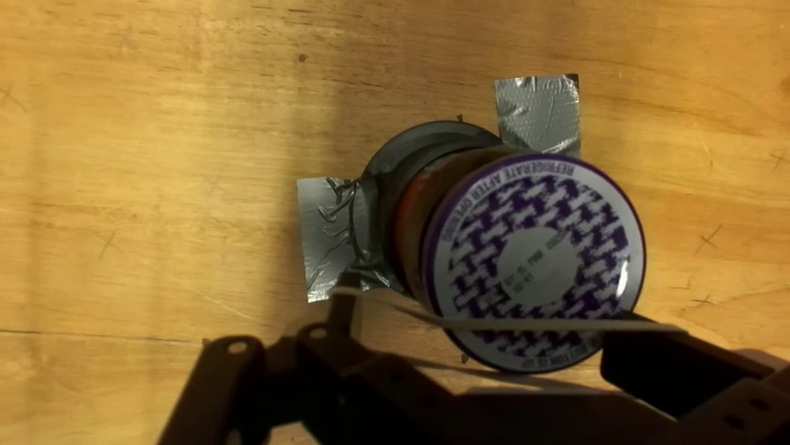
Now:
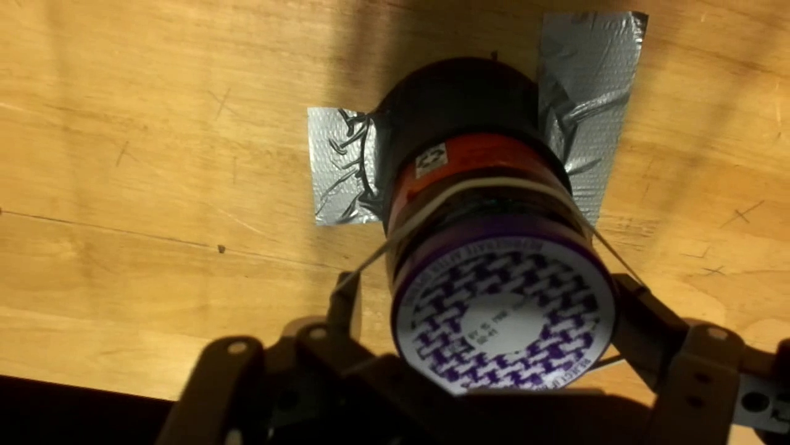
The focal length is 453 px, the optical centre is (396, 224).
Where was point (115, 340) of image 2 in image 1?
out of view
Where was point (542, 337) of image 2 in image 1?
[577, 283]
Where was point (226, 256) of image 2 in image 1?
hidden
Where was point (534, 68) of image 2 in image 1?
[496, 125]
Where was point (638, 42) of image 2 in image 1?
[575, 97]
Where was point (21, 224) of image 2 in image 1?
out of view
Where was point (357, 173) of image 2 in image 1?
[347, 240]
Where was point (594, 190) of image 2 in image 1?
hidden
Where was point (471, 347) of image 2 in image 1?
[507, 297]
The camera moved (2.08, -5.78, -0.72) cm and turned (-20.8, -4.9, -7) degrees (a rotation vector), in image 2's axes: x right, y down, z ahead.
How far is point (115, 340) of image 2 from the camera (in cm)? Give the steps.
In image 1: out of view, so can't triangulate
Depth by eye ≈ 32.2 cm
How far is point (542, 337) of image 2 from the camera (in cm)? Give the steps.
In image 1: (577, 283)
Lens distortion: small
Without the rotation = (577, 283) rotated by (20.8, 4.9, 7) degrees = (627, 141)
Disparity in y = 141 - 337 = -196 px
Pixels from centre = 141 - 224 = -83 px
Depth = (focal length * move down - pixels from centre * move ahead) / disparity = (453 * (-5.78) - (-83) * (-0.72)) / (-196) = (-2618.34 - 59.76) / (-196) = -2678.1 / (-196) = 13.7 cm
